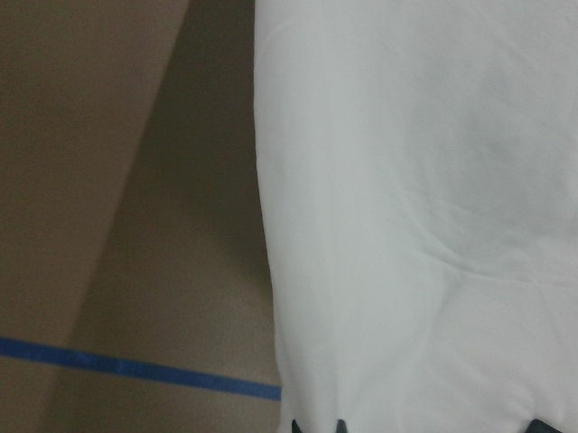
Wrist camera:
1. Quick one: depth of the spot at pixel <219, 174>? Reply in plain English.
In camera coordinates, the spot at pixel <219, 174> has a depth of 0.244 m.
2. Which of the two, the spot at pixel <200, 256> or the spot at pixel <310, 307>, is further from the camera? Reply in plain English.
Of the spot at pixel <200, 256> and the spot at pixel <310, 307>, the one farther from the camera is the spot at pixel <200, 256>.
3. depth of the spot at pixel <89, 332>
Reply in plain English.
The distance from the camera to the spot at pixel <89, 332> comes out to 0.231 m.
